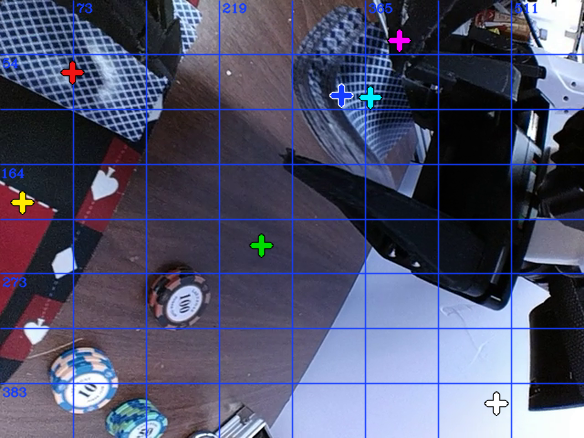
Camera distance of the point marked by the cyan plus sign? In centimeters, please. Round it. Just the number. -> 11
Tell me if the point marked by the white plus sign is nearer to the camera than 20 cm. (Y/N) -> N
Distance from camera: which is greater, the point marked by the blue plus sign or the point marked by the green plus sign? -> point marked by the green plus sign
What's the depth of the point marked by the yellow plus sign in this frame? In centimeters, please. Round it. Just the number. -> 10
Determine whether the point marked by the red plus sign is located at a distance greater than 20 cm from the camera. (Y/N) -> N
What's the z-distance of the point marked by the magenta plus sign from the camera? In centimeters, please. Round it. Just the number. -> 8
